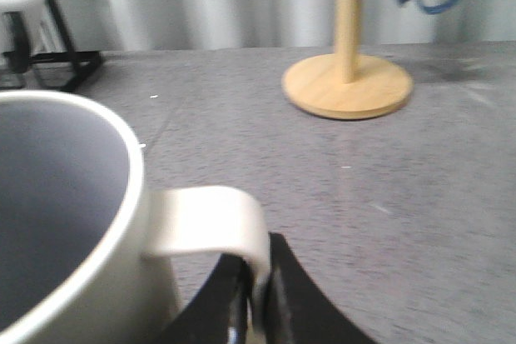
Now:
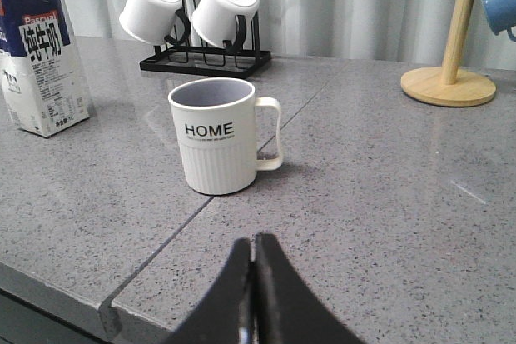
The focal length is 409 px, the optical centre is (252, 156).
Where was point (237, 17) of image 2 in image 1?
[7, 15]
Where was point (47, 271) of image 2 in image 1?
out of view
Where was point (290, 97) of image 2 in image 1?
hidden
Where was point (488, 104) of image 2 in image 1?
[405, 107]
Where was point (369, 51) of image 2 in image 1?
[236, 35]
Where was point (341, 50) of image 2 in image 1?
[199, 37]
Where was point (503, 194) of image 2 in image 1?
[485, 309]
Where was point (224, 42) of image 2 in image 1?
[5, 55]
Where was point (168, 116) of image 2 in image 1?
out of view
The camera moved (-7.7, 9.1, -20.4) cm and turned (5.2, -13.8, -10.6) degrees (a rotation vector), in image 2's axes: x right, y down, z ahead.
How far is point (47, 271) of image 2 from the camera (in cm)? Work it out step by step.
Match in image 1: out of view, so can't triangulate
Depth by eye ≈ 33.0 cm
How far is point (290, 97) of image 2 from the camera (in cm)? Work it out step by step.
Match in image 1: hidden, so can't triangulate
Depth by eye ≈ 61.5 cm
